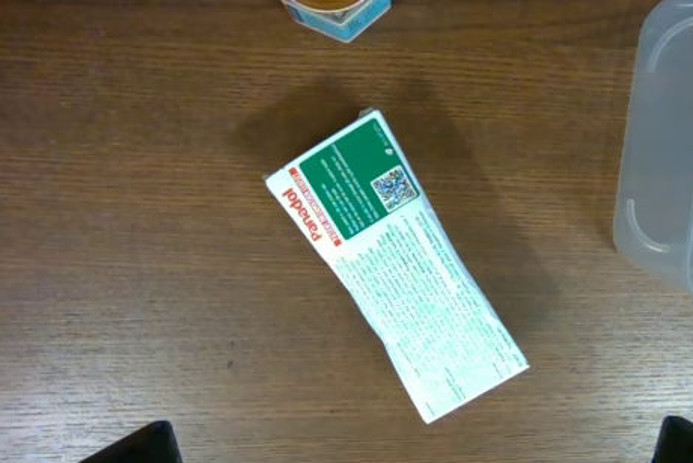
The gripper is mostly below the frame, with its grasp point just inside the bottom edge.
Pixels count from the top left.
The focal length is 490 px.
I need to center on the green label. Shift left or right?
Left.
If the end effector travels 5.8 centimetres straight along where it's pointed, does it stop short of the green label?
yes
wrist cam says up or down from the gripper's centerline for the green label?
Up in the wrist-cam view.
